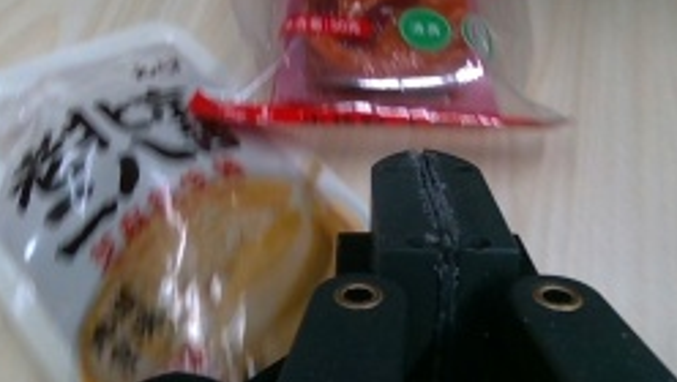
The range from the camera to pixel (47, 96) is eighteen centimetres.
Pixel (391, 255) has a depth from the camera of seven centimetres.
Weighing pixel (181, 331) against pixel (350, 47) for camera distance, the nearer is pixel (181, 331).
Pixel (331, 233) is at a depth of sixteen centimetres.
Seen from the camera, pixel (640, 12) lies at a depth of twenty-three centimetres.
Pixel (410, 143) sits nineteen centimetres from the camera.
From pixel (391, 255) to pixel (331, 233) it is nine centimetres.
